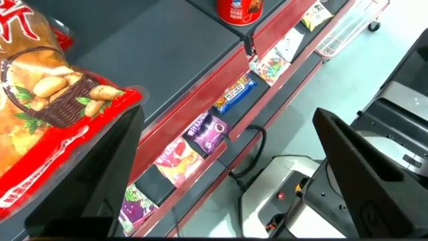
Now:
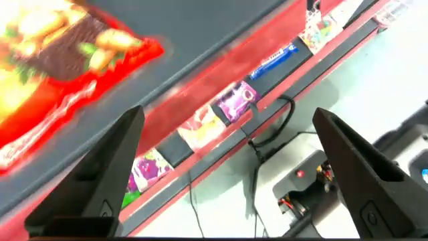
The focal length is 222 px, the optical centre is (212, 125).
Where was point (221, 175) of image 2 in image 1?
[207, 212]
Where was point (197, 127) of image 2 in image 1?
[177, 163]
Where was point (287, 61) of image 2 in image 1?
[249, 94]
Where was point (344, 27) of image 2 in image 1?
[291, 62]
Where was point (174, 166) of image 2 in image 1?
[159, 204]
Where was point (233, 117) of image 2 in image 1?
[209, 149]
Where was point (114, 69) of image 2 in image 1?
[103, 114]
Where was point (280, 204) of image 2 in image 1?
[268, 230]
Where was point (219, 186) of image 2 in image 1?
[206, 223]
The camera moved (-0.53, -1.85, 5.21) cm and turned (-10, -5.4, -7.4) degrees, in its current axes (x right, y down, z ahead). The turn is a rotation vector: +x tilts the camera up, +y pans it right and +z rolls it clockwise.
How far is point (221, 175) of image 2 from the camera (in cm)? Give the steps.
Same point in image 1: (207, 212)
Lens distortion: small
With the camera's turn undone = (207, 212) rotated by (10, 5.4, 7.4) degrees = (219, 170)
Parallax in y = 170 − 175 = -5 px, too small to triangulate
Estimated depth ≈ 108.3 cm
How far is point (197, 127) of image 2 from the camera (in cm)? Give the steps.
Same point in image 1: (177, 163)
Lens distortion: small
With the camera's turn undone = (177, 163) rotated by (10, 5.4, 7.4) degrees = (196, 120)
Parallax in y = 120 − 127 = -7 px, too small to triangulate
Estimated depth ≈ 60.0 cm
